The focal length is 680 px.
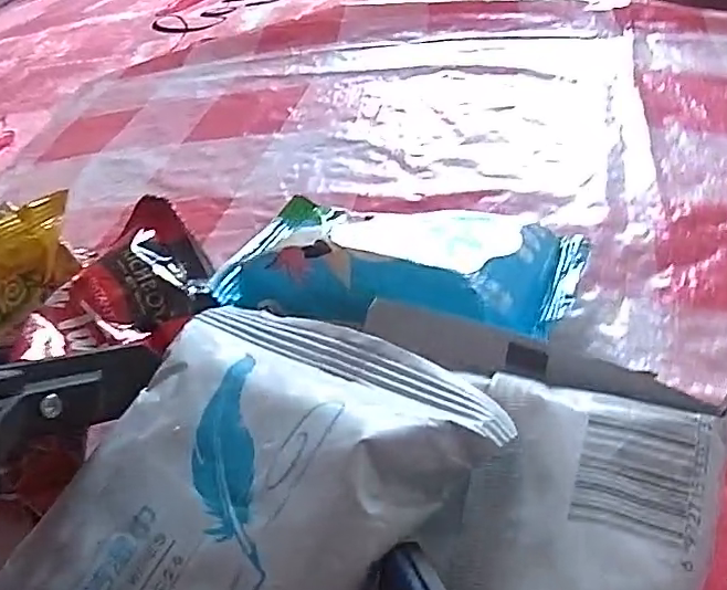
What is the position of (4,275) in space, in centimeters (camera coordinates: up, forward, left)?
(0.9, 21.1, 12.2)

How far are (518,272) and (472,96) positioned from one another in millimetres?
169

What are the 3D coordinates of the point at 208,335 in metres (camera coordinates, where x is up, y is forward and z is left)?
(-0.009, 0.156, 0.036)

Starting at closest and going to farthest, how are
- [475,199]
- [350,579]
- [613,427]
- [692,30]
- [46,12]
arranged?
1. [350,579]
2. [613,427]
3. [475,199]
4. [692,30]
5. [46,12]

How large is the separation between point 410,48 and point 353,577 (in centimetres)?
33.2

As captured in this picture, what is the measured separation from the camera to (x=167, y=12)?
0.928m

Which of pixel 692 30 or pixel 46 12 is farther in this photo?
pixel 46 12

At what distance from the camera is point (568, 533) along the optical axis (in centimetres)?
12.1

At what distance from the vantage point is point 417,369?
0.139m

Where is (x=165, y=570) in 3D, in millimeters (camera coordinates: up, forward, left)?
(-53, 120, 37)

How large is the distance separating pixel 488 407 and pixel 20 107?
2.876 ft

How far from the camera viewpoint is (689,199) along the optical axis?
237 millimetres

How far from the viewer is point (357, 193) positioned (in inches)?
10.89

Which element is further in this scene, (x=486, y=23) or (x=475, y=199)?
(x=486, y=23)

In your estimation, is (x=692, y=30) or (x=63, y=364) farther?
(x=692, y=30)

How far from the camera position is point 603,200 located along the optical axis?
0.245 meters

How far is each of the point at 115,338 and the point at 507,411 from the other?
107 millimetres

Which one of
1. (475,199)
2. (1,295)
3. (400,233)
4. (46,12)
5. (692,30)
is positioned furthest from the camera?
(46,12)

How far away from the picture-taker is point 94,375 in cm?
15.7

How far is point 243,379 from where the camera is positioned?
0.140 meters

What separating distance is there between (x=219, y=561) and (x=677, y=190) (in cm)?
21.5

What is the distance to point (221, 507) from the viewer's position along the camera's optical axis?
123mm

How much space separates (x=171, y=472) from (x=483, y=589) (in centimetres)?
6.7
